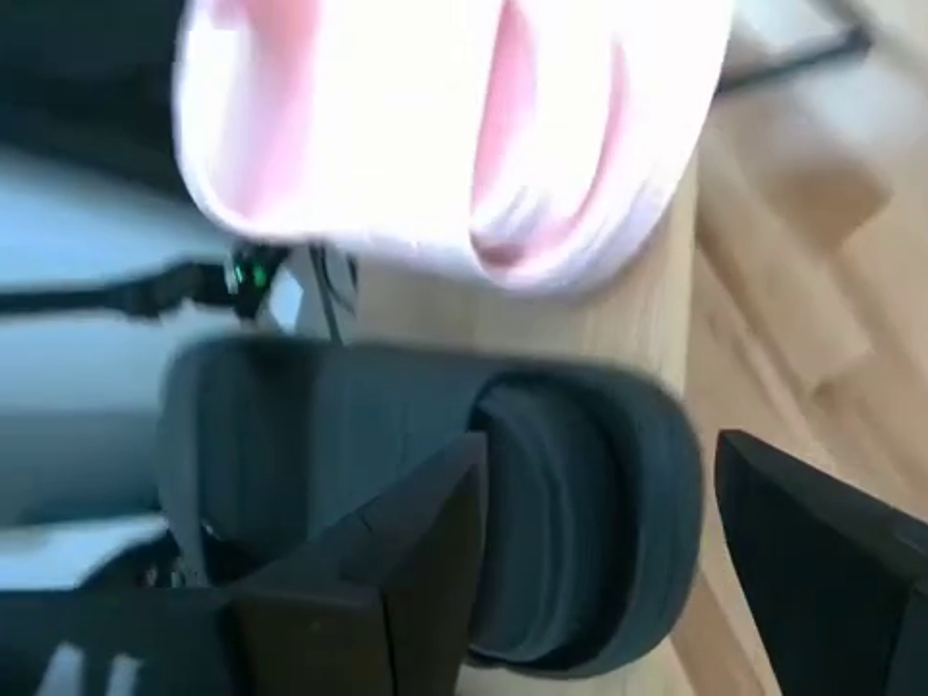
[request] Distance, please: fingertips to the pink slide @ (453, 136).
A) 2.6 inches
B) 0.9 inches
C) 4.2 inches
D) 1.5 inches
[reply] C
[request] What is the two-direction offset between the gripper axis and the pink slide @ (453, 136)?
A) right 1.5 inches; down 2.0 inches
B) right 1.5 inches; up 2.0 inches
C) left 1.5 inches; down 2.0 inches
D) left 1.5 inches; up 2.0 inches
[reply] D
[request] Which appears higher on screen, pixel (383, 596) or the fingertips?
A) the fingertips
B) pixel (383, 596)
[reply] A
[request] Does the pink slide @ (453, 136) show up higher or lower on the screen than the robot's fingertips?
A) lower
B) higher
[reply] B
